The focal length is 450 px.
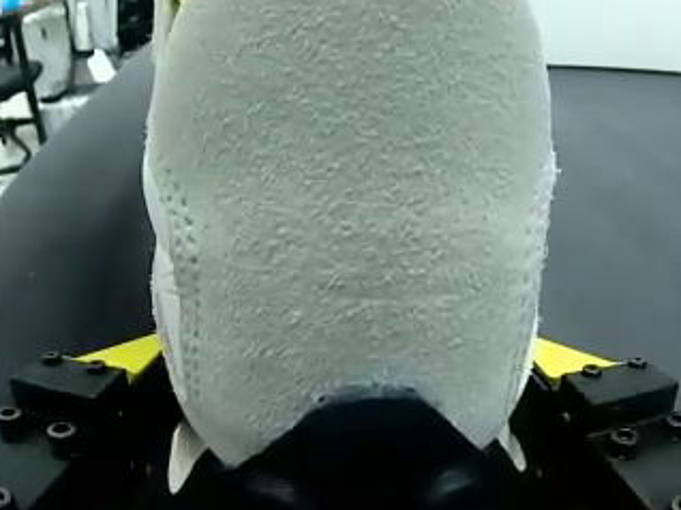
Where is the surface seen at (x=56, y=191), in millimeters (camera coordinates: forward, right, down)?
(219, -160, -29)

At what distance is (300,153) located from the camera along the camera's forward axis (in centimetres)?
5.7

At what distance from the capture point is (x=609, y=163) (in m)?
0.24

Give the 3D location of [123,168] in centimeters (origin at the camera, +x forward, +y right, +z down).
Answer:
(23.8, -12.6, -4.6)

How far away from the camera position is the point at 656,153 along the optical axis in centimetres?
25.2

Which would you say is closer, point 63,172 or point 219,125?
point 219,125

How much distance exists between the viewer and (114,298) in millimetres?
159

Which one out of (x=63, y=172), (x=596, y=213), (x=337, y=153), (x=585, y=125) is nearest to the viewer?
(x=337, y=153)

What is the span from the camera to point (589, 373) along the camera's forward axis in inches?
3.08

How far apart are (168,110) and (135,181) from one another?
0.19 meters

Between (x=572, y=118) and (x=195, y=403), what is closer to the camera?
(x=195, y=403)

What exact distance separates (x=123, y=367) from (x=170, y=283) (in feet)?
0.10

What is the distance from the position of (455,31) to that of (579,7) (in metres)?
0.44

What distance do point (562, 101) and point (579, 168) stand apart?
121 millimetres

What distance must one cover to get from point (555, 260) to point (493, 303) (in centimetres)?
13.0

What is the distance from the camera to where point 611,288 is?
15.9cm

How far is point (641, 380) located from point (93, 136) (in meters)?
0.33

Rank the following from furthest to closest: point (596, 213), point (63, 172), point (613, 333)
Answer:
point (63, 172) → point (596, 213) → point (613, 333)

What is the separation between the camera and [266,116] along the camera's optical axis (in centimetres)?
5.6

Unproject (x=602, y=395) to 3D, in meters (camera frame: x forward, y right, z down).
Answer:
(0.069, 0.046, 0.027)

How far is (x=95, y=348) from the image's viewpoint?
14.0cm

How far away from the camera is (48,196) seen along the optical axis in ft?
0.70

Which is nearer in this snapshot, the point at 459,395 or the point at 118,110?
the point at 459,395
